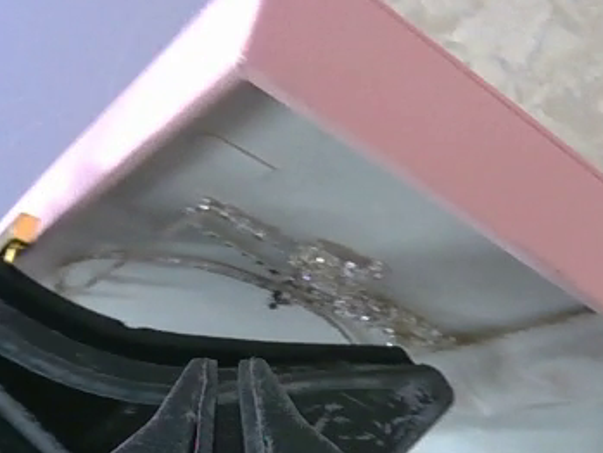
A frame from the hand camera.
(1) the depth at the point at [235, 23]?
Solution: 0.129 m
(2) What margin of depth does the point at [479, 57] have over the point at [116, 389]?
Solution: 0.274 m
(3) In terms of distance to the camera, which is greater: the point at [412, 166] or the point at [479, 355]?
Solution: The point at [479, 355]
(4) camera to the point at [106, 251] distance pls
Solution: 0.201 m
(5) Estimate the camera's range to the point at [90, 211].
Solution: 0.179 m
